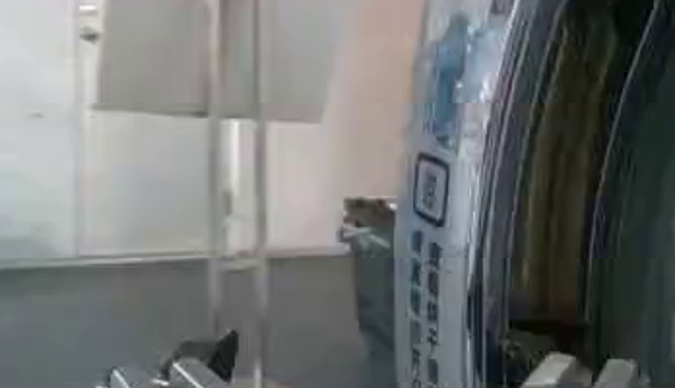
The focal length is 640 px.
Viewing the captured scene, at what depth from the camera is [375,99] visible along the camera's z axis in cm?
330.0

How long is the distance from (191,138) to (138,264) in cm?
67.1

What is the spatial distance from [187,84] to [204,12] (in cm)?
15.4

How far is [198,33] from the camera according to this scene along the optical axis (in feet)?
4.436

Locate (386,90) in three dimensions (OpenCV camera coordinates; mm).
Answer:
(253, -532, 3309)

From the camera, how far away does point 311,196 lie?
10.747 ft

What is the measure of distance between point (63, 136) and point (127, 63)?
1.939 metres

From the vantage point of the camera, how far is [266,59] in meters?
1.445

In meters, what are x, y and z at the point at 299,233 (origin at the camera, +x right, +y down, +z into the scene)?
(-0.193, 0.202, 3.278)

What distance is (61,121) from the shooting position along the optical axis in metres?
3.012

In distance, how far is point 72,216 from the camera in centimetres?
305.6

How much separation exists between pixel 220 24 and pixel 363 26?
1986 millimetres

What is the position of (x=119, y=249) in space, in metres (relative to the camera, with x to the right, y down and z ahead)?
(-1.066, 0.269, 3.129)

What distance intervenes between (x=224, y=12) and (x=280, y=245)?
1998 millimetres

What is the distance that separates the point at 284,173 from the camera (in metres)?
3.235

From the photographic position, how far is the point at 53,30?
296.5 cm

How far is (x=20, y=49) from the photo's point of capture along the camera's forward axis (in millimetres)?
2918
